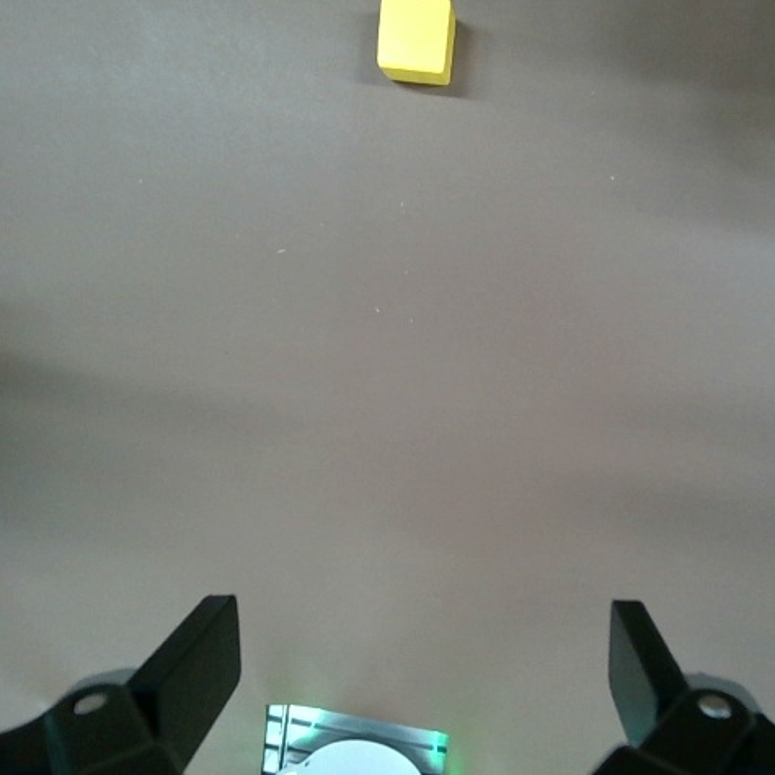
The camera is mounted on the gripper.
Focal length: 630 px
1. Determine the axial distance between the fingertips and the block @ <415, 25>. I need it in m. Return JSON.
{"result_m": 0.319}
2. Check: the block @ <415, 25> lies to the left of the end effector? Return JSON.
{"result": true}
